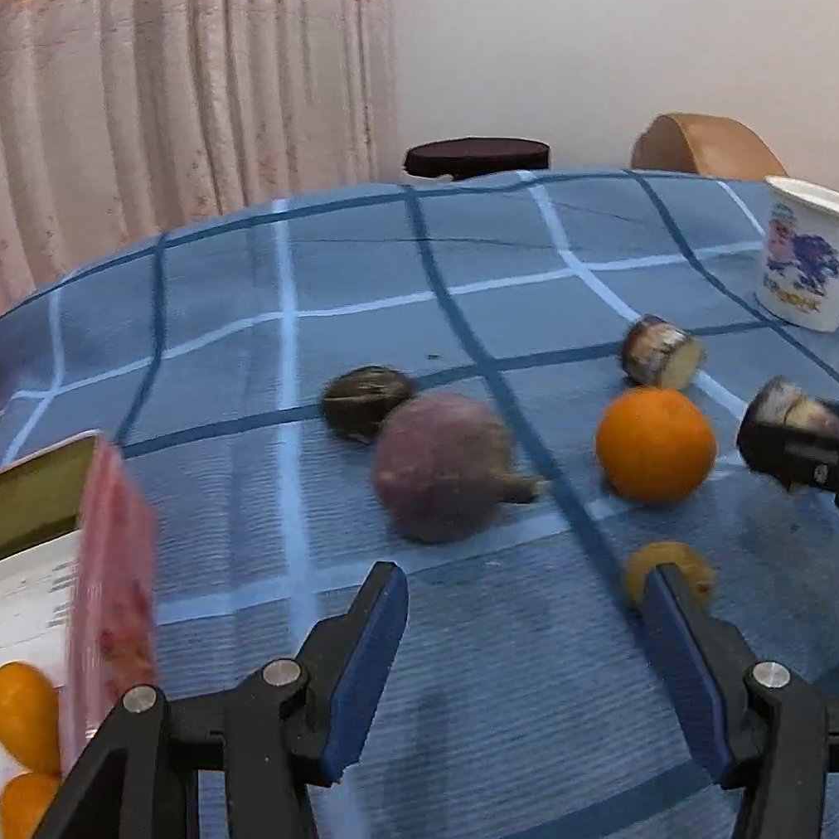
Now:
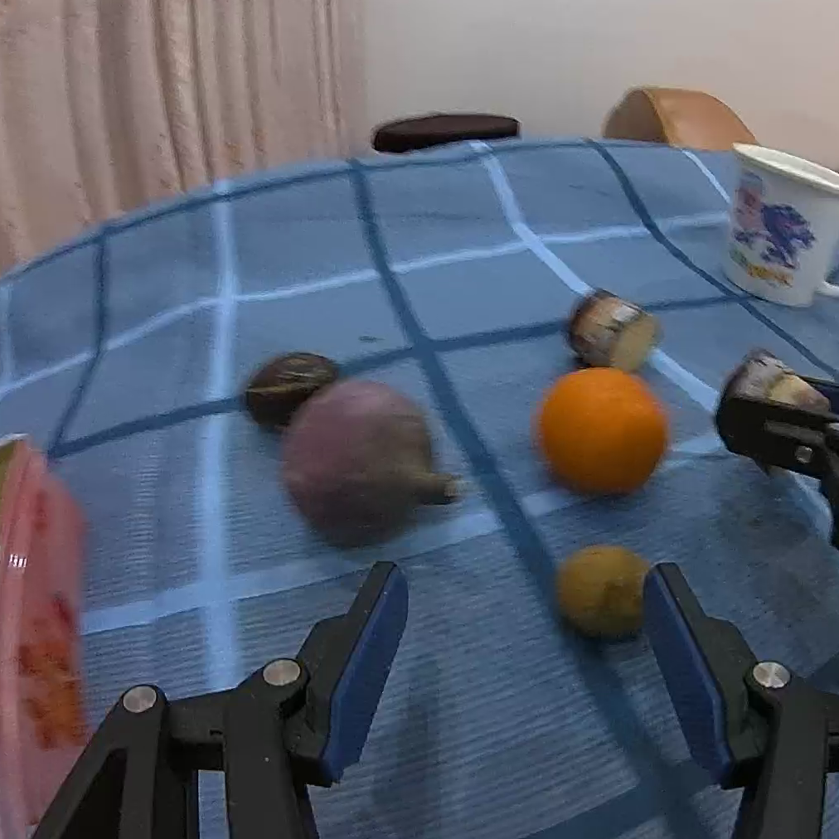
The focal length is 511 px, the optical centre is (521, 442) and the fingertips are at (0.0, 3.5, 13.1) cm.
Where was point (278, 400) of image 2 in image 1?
[355, 408]
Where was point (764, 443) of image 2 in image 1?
[786, 463]
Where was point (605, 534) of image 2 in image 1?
[662, 534]
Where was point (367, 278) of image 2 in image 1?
[426, 299]
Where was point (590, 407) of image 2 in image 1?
[645, 423]
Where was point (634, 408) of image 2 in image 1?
[685, 424]
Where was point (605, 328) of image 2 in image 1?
[657, 351]
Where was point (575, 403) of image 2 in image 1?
[631, 419]
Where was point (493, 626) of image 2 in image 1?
[562, 616]
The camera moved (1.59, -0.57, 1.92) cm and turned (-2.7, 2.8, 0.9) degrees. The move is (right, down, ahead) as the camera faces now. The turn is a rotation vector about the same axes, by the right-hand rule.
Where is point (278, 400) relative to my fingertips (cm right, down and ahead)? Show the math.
Match in image 1: (355, 408)
Lens distortion: too large to triangulate
Depth ≈ 18.3 cm
Right of the camera ≈ -9.5 cm
Down from the camera ≈ -1.7 cm
From the fingertips = (right, down, depth) - fingertips = (-9.5, -1.7, 18.3) - (0.0, 3.5, 13.1) = (-9.5, -5.2, 5.2) cm
Would closing now pinch that exact spot? no
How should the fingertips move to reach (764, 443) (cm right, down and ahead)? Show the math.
Match in image 1: (786, 463)
Lens distortion: too large to triangulate
Depth ≈ 14.1 cm
Right of the camera ≈ 7.3 cm
Down from the camera ≈ 0.0 cm
From the fingertips = (right, down, depth) - fingertips = (7.3, 0.0, 14.1) - (0.0, 3.5, 13.1) = (7.3, -3.5, 1.0) cm
Would closing now pinch that exact spot? no
